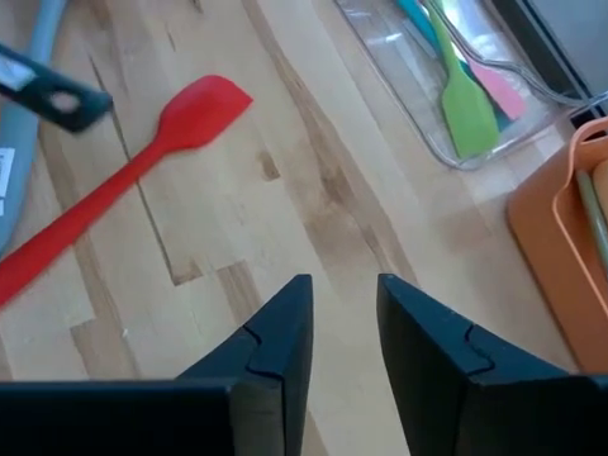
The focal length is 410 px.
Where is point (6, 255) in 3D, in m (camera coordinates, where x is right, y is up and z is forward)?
(-0.160, -0.015, 0.224)

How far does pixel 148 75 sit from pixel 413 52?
21.2 centimetres

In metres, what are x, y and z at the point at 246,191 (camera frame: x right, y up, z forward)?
(-0.037, 0.023, 0.268)

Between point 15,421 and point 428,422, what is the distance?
0.211 ft

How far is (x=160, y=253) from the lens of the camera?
24.4 centimetres

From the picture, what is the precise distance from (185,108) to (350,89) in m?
0.124

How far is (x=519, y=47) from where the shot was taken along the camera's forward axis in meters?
0.375

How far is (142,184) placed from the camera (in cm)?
25.5

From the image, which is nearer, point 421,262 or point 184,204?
point 184,204

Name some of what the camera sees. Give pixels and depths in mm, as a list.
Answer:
- grey-blue utensil (4, 165): 225 mm
- red spatula (100, 190): 244 mm

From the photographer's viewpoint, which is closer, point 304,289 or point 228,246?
point 304,289

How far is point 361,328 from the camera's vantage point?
256 millimetres

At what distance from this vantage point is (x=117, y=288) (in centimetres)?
23.2

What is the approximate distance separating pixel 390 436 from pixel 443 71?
282 millimetres

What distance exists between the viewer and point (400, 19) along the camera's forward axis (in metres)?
0.352

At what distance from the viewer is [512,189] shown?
31.8 centimetres

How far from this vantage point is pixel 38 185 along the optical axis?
0.789ft

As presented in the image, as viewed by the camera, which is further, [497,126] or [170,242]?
[497,126]
